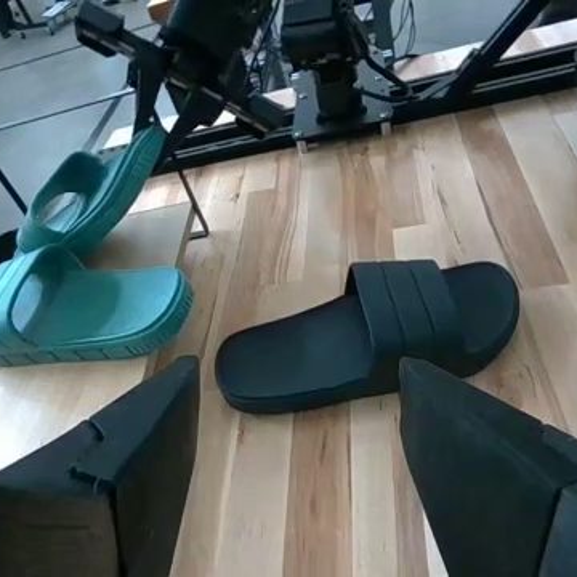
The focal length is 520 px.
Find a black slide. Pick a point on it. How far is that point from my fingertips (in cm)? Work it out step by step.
Where the fingertips would meet: at (308, 384), depth ≈ 11.0 cm
Black slide: at (314, 359), depth ≈ 40.3 cm
Ahead = object depth − fingertip depth = 40.3 − 11.0 = 29.3 cm
Right of the fingertips ≈ 3.2 cm
Down from the fingertips ≈ 3.2 cm
Straight-line distance = √(ahead² + right² + down²) = √(29.3² + 3.2² + 3.2²) = 29.6 cm
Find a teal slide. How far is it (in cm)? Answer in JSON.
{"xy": [52, 311], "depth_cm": 47.6}
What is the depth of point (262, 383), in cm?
40.1
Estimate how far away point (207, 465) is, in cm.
39.7
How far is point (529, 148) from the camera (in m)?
0.548
